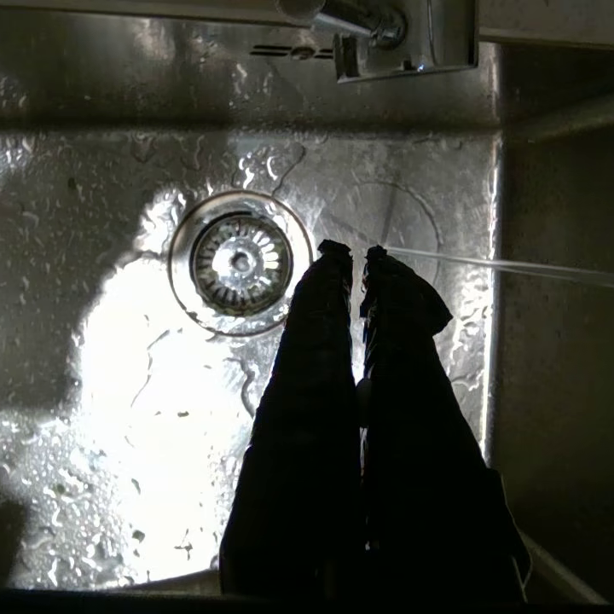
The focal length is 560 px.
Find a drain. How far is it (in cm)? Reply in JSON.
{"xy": [240, 248], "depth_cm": 44.5}
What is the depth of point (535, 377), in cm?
46.0
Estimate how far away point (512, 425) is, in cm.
49.1
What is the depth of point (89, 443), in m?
0.445
